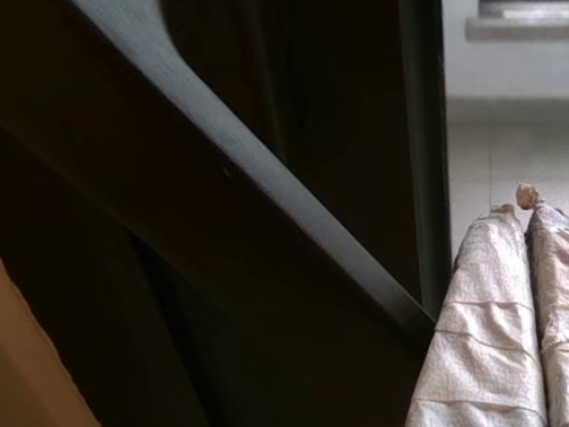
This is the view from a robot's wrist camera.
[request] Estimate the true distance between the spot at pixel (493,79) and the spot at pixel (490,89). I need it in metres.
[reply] Around 0.03 meters.
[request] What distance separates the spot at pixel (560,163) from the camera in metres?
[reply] Around 1.70 meters.
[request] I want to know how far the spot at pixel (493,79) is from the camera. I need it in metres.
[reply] Around 1.81 meters.
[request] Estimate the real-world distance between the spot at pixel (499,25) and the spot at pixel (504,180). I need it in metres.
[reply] Around 0.37 meters.
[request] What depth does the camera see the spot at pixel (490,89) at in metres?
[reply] Around 1.83 meters.
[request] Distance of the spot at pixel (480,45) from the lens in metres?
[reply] Around 1.76 meters.
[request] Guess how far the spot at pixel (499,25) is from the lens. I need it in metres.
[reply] Around 1.72 meters.
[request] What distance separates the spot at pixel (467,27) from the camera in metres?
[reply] Around 1.74 meters.
